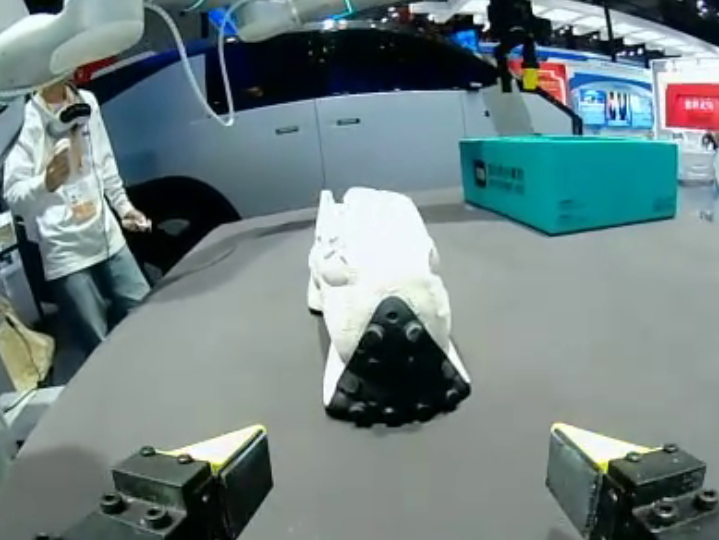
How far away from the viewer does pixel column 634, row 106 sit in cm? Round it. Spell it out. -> five hundred sixteen centimetres
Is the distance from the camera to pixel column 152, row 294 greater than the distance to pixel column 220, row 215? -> no
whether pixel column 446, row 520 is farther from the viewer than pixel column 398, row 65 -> no
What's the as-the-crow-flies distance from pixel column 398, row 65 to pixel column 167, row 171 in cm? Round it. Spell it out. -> one hundred seventy-nine centimetres
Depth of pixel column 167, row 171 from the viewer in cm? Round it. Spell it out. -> two hundred forty-eight centimetres
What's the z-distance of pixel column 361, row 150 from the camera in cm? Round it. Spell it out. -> two hundred sixty-seven centimetres
